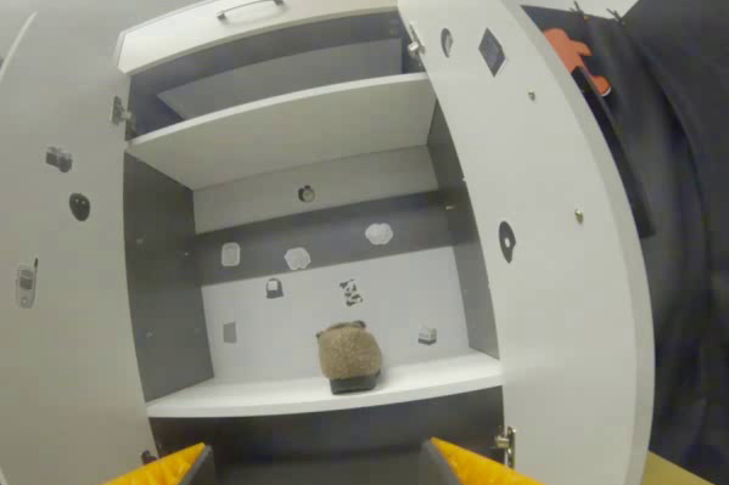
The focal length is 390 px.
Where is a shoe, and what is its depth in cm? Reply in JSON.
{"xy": [346, 344], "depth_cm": 43.9}
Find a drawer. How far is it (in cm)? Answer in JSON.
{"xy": [259, 10], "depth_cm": 49.8}
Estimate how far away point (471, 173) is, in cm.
39.0
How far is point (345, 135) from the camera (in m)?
0.636
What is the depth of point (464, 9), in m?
0.238
